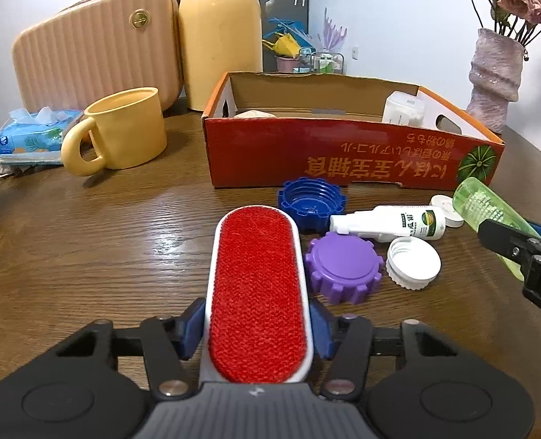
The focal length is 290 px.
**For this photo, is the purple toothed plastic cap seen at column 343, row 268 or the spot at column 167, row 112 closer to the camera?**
The purple toothed plastic cap seen at column 343, row 268.

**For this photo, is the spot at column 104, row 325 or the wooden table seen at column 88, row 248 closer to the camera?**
The spot at column 104, row 325.

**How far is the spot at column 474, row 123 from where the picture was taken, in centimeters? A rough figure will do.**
About 29cm.

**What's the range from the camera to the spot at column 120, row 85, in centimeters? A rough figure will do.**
About 38cm.

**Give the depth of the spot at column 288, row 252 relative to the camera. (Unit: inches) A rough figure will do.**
About 6in.

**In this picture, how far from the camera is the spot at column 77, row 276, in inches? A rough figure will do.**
About 7in.

